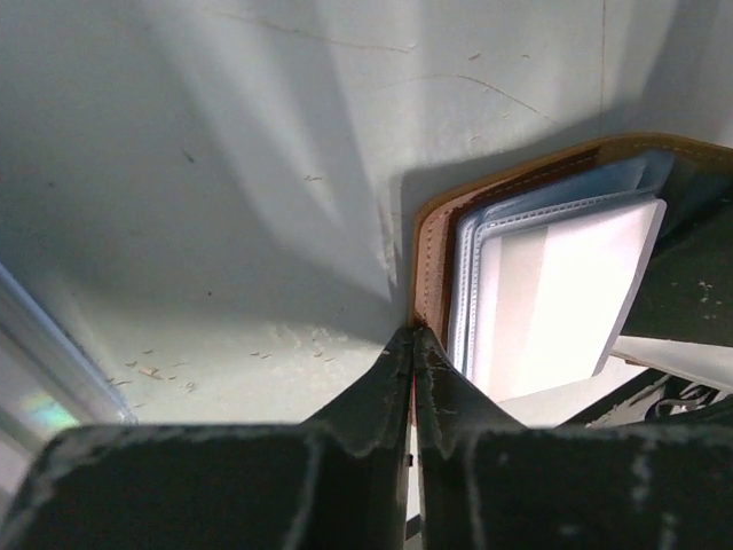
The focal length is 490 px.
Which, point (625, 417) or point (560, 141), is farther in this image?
point (625, 417)

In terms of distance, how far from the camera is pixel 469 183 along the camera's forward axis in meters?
0.12

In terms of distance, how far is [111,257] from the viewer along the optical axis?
97 millimetres

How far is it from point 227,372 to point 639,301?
0.13m

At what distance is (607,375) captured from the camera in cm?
24.8

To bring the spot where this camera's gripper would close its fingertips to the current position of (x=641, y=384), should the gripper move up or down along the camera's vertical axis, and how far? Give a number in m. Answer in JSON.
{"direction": "down", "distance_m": 0.047}

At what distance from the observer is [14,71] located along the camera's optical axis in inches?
2.89

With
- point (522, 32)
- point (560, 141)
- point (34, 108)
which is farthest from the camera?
point (560, 141)

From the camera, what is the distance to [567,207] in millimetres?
124

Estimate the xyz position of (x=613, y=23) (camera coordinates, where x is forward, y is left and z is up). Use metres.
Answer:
(0.107, -0.056, 0.058)

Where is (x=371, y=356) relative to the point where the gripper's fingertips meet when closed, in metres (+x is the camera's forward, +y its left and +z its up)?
(0.002, 0.012, -0.006)

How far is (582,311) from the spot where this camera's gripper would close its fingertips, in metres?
0.06

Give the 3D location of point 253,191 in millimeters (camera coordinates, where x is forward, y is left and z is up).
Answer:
(100, 22, 16)

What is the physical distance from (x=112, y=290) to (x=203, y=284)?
1.7 cm

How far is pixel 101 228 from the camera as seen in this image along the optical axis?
93 mm

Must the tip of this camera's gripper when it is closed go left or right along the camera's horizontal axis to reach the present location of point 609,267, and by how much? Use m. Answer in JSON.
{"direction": "right", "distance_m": 0.057}

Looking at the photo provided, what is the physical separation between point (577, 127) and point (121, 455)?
12.5 centimetres

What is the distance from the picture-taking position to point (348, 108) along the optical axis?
0.315 feet

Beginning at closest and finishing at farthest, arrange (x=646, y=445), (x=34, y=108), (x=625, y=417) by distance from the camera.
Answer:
(x=646, y=445), (x=34, y=108), (x=625, y=417)

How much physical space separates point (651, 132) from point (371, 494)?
0.14 metres

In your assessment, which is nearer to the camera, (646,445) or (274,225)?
(646,445)

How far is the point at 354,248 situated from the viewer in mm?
120

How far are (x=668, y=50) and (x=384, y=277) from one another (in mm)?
94

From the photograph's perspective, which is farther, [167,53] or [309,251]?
[309,251]

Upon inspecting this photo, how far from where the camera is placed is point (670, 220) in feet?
0.45

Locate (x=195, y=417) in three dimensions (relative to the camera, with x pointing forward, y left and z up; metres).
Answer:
(0.136, 0.045, -0.038)

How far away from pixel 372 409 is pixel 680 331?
0.401 ft
